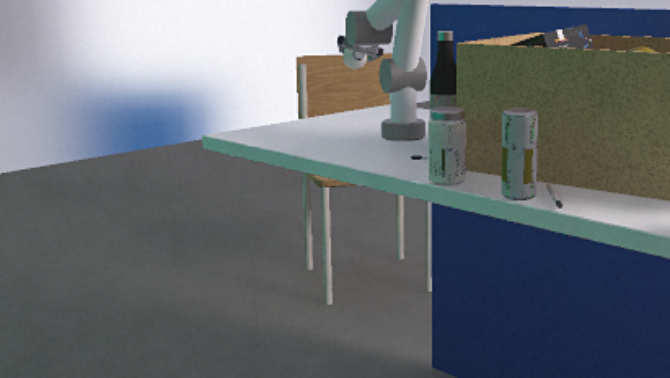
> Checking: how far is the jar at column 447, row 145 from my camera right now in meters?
1.31
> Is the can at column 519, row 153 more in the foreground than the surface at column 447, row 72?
yes
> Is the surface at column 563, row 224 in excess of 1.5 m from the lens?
no
